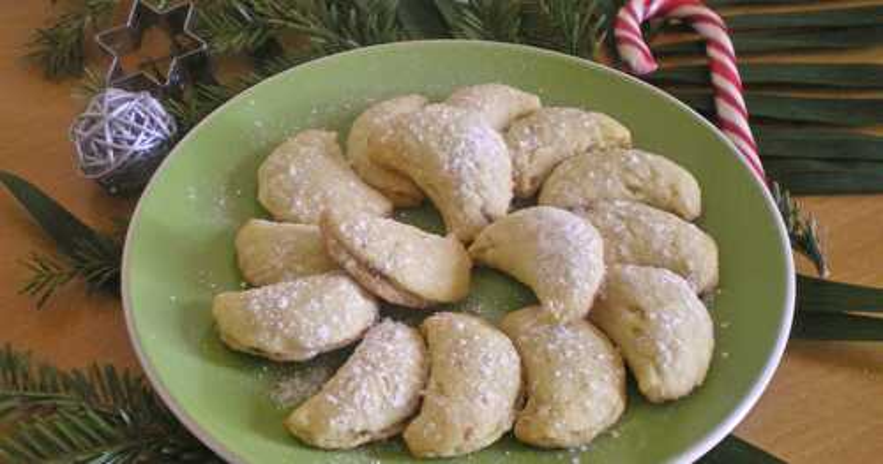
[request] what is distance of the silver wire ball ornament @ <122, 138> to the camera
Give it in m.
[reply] The silver wire ball ornament @ <122, 138> sits about 0.599 m away.
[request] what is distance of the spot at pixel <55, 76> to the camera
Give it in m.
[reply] The spot at pixel <55, 76> sits about 0.690 m away.
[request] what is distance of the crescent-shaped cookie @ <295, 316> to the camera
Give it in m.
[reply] The crescent-shaped cookie @ <295, 316> sits about 0.522 m away.
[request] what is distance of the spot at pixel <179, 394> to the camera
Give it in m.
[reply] The spot at pixel <179, 394> sits about 0.516 m away.
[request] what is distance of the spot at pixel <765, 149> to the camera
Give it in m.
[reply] The spot at pixel <765, 149> sits about 0.644 m away.
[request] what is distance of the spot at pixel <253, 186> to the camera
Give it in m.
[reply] The spot at pixel <253, 186> sits about 0.596 m away.
